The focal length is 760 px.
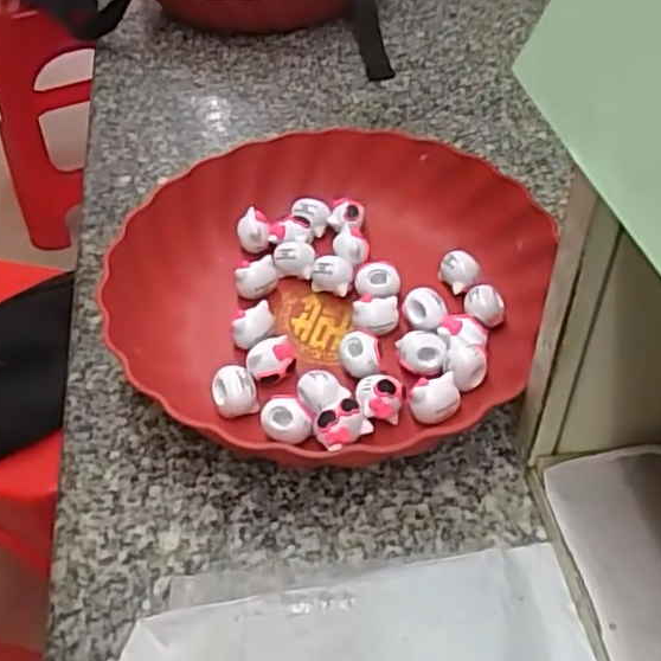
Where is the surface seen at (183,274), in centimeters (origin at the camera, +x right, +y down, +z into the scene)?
(-8.9, -3.4, 45.8)

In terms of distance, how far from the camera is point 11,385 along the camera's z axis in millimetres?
722

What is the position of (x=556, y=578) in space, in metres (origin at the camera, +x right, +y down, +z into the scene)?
(0.095, 0.104, 0.324)

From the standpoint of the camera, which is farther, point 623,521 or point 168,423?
point 168,423

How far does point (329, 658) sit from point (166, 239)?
10.09 inches

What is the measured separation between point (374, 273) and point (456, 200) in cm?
8.1

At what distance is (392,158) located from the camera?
48.4 cm

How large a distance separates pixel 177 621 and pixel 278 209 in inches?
10.34

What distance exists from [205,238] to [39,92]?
1.791 m

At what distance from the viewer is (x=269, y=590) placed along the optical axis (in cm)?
32.9

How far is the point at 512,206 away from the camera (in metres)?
0.441

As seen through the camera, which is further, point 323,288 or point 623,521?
point 323,288

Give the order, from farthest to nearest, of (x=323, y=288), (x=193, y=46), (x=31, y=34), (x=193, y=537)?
(x=31, y=34) > (x=193, y=46) > (x=323, y=288) > (x=193, y=537)

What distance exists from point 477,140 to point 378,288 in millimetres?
194

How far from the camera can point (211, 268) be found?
46.9 centimetres

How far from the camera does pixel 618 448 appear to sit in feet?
1.098

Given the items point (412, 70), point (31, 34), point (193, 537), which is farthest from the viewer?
point (31, 34)

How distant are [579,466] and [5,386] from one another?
56.7cm

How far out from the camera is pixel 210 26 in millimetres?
708

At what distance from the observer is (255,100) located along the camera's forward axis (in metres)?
0.622

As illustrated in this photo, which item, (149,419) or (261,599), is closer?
(261,599)

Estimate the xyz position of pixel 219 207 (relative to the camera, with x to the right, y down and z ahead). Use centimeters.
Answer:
(-7.0, -7.7, 47.4)

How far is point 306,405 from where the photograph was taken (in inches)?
14.97
